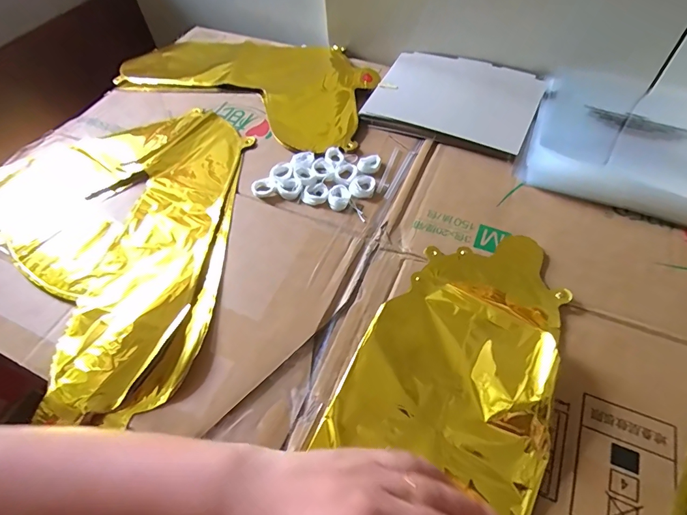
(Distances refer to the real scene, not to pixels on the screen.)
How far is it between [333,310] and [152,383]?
6.52 inches

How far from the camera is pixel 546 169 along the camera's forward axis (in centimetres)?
44.6

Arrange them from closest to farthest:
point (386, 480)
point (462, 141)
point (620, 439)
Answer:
1. point (386, 480)
2. point (620, 439)
3. point (462, 141)

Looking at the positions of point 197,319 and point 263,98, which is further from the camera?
point 263,98

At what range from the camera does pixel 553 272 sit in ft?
1.251

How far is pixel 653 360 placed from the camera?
0.331 m

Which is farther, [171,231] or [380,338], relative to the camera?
[171,231]

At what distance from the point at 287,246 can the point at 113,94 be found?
43.4cm

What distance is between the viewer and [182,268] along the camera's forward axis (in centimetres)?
39.9

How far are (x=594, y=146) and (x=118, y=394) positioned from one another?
1.794 ft

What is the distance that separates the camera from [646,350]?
1.104 ft

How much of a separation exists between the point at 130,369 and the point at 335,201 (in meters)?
0.255

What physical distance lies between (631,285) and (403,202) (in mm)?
233

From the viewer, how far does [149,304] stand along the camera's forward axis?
38.1 cm

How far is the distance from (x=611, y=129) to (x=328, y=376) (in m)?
0.442

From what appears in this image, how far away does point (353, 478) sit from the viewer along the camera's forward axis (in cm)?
22.4

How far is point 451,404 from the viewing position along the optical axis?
31.5 centimetres

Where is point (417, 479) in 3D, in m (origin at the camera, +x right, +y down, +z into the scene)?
(0.043, 0.130, 0.233)

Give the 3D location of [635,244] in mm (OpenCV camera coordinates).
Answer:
(294, -13, 401)

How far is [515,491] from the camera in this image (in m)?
0.279

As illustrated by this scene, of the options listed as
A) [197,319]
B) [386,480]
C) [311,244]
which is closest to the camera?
[386,480]

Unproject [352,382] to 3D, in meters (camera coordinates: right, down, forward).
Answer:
(0.007, 0.102, 0.326)

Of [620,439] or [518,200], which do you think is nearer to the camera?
[620,439]
